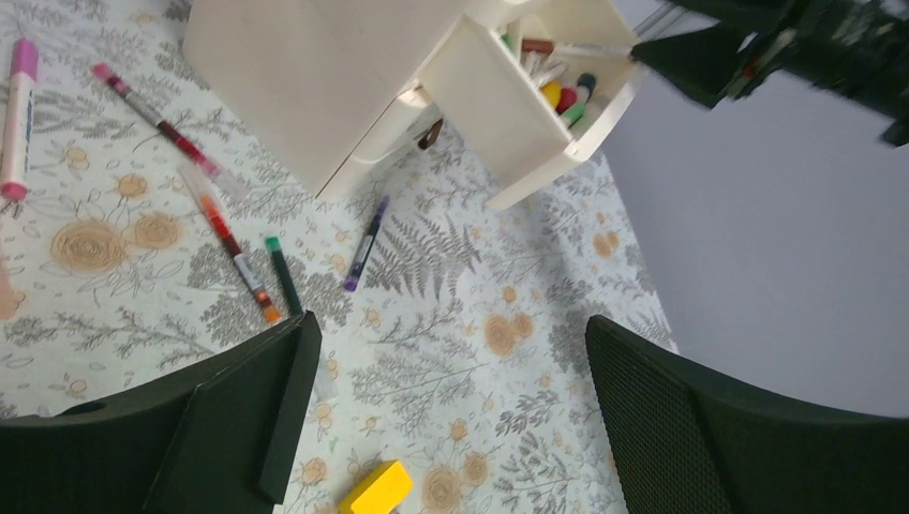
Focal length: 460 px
Q1. Along the line the hand is pointing, how far ahead of the fingertips does the purple pen @ column 361, row 257 lie?
A1. 19.6 cm.

Q2. How far apart are the fingertips and the white marker @ column 24, row 74?
A2. 37.3 cm.

Q3. Relative to my gripper, is the purple pen @ column 361, row 257 on the left or the right?
A3. Left.

